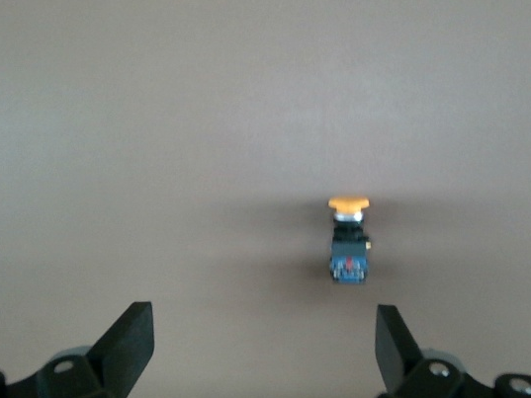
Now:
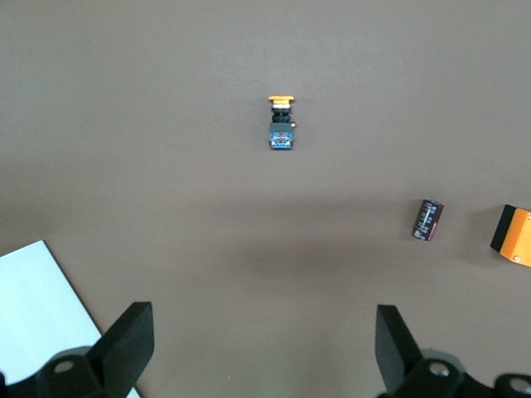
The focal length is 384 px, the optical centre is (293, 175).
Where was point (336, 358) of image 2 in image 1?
out of view
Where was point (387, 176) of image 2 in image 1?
[524, 325]
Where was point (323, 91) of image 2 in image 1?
[416, 188]
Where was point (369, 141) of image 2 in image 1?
[493, 268]
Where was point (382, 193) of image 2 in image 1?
[516, 352]
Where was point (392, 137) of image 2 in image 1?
out of view
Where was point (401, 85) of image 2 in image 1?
out of view
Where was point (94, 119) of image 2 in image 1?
[80, 226]
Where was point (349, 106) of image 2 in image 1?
[459, 212]
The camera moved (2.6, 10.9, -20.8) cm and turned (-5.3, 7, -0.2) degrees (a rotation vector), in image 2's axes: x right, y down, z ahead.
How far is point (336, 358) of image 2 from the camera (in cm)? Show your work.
Match in image 1: out of view, so can't triangulate
Depth by eye ≈ 65.7 cm
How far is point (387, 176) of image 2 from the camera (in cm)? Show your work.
Match in image 1: (524, 325)
Lens distortion: small
With the camera's turn undone = (524, 325) rotated by (5.3, -7, 0.2) degrees = (458, 278)
Parallax in y = 278 − 176 = 102 px
Pixels from centre = 278 − 175 = 103 px
Depth = (focal length × move down − pixels from centre × move ahead) / parallax = (384 × 10.9 − 103 × (-20.8)) / 102 = (4185.6 − (-2142.4)) / 102 = 6328 / 102 = 62.0 cm
